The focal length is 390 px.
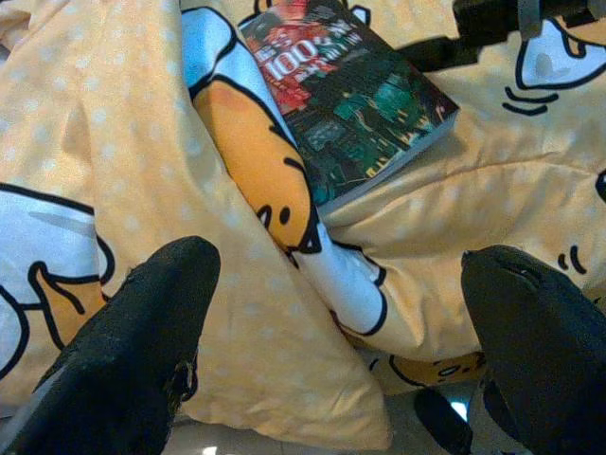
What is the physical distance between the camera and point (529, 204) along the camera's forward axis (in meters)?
0.315

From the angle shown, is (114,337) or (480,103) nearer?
(114,337)

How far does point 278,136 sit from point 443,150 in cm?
13.1

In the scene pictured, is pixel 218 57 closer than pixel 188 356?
No

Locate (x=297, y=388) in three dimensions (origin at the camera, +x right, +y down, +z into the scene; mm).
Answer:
(-7, 123, 303)

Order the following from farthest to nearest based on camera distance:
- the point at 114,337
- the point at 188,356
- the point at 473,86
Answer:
the point at 473,86
the point at 188,356
the point at 114,337

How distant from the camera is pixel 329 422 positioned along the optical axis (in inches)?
12.90

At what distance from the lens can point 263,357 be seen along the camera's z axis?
281mm

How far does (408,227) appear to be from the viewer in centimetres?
29.4

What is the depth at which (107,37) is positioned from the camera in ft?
0.886

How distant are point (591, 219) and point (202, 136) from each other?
31.6cm

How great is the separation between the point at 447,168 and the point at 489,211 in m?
0.051

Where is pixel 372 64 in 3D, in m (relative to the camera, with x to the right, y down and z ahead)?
(0.053, -0.134, 0.314)

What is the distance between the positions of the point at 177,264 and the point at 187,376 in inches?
0.94

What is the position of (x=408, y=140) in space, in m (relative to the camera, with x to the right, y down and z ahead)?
(0.076, -0.066, 0.288)

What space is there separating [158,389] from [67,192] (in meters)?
0.263

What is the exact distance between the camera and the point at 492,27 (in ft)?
0.821

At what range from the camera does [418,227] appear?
0.296 m

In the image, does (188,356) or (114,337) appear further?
(188,356)

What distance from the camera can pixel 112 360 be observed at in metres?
0.058

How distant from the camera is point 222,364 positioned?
28.2 cm

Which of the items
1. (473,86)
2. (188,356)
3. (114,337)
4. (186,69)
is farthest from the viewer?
(473,86)
